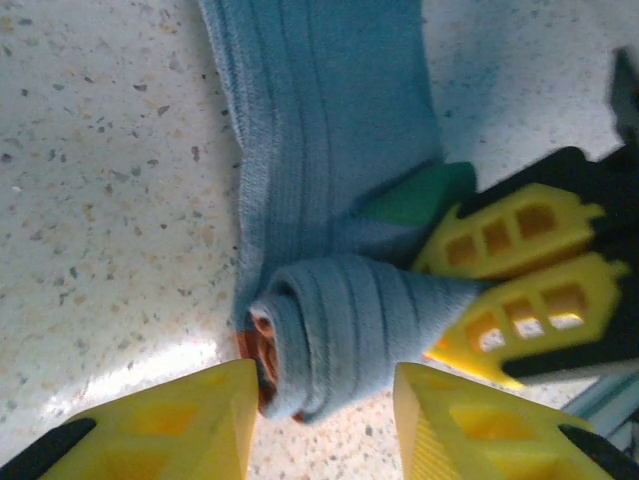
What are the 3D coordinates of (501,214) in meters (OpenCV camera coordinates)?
(0.054, -0.007, 0.114)

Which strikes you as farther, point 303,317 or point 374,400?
point 374,400

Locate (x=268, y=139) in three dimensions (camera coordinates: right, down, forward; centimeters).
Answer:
(-1.6, -3.0, 11.8)

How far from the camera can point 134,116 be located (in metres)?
0.104

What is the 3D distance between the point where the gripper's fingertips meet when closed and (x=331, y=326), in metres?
0.014

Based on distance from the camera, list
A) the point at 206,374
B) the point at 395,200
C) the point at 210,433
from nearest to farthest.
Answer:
the point at 210,433 < the point at 206,374 < the point at 395,200

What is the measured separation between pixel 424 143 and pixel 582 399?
233mm

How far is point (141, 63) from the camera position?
0.103 metres

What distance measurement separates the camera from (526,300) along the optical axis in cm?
10.4

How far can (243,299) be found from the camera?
0.402 feet

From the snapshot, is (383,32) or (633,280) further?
(383,32)

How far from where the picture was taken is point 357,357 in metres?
0.102

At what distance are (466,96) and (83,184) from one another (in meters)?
0.147

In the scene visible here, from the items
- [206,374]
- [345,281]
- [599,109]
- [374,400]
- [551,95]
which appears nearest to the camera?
[206,374]

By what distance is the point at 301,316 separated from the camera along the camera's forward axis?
0.099m

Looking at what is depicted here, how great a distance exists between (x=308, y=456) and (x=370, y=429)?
0.030 m

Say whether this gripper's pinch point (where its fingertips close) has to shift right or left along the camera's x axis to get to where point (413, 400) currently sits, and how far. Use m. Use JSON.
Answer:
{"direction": "right", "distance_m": 0.017}

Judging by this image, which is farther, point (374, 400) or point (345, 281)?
point (374, 400)

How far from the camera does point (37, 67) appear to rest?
9.2 cm

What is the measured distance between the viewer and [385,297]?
4.27 inches

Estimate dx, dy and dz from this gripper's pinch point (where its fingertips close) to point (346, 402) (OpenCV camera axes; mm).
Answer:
(6, 9, 10)

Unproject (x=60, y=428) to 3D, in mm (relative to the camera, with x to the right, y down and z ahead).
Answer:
(-41, 30, 62)

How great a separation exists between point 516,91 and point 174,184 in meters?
0.158

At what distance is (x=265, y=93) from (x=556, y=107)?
160mm

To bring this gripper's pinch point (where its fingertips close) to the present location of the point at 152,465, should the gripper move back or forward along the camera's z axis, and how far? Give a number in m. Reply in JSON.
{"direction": "back", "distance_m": 0.034}

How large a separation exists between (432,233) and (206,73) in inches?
3.46

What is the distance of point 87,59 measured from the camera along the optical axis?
0.097 metres
